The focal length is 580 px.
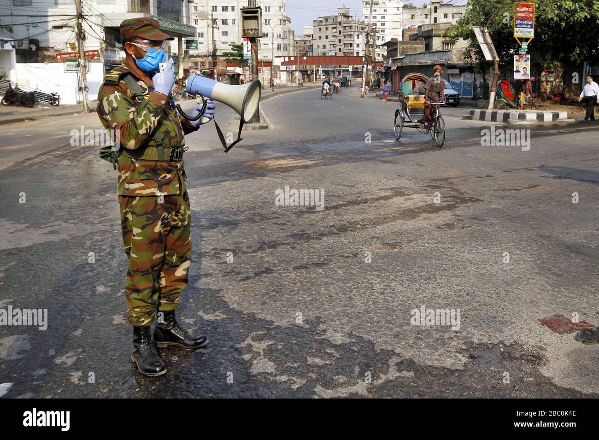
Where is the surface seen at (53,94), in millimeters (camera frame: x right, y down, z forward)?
(-15391, -7861, 36531)

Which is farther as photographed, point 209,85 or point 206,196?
point 206,196

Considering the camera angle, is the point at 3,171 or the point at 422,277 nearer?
the point at 422,277

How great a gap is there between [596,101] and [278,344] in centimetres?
2097

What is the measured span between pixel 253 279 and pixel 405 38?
80.0 m

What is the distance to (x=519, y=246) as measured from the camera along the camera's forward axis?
5.53 meters

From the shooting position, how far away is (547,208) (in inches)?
279

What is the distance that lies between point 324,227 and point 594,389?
3676 millimetres

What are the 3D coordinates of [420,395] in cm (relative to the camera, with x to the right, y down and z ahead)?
(61, 88, 293)

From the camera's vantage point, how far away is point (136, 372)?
10.5 feet

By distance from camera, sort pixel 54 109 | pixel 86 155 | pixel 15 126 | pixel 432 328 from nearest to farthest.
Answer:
pixel 432 328 < pixel 86 155 < pixel 15 126 < pixel 54 109

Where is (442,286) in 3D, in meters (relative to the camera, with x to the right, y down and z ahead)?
(1.10, 0.51, 4.51)

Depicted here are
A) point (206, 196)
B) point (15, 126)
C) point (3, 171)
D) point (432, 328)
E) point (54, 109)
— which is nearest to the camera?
point (432, 328)

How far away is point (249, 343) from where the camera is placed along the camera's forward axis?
356cm

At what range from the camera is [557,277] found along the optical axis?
15.4 feet

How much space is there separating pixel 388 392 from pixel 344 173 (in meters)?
6.99

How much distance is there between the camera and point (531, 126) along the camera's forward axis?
1895 centimetres

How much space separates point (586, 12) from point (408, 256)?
24509 mm

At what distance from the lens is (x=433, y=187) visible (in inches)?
336

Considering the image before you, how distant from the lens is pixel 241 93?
3.41m

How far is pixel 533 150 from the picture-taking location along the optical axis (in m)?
12.5

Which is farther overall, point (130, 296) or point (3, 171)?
point (3, 171)
